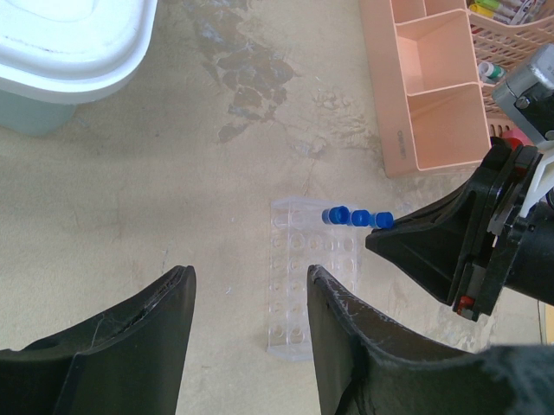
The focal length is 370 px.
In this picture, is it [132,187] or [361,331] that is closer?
[361,331]

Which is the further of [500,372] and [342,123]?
[342,123]

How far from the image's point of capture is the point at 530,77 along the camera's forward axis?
16.7 cm

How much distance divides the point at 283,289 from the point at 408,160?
19.5cm

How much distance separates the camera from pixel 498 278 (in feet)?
0.693

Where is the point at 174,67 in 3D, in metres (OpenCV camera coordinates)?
(-0.084, -0.115, 0.302)

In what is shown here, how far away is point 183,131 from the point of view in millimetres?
299

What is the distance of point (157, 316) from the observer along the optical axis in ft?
0.306

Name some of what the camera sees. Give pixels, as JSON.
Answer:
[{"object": "clear plastic rack", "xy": [299, 285]}]

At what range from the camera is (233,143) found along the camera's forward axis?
323 millimetres

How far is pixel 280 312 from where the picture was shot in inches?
12.93

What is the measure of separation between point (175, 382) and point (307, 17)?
0.382 m

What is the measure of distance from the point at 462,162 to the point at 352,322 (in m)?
0.383

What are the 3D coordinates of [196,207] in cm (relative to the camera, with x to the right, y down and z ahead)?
(-6.4, 0.0, 29.7)

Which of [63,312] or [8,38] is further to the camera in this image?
[63,312]

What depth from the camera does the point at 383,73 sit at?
419mm

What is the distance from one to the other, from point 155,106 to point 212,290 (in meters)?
0.152

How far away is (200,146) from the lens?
1.004 ft
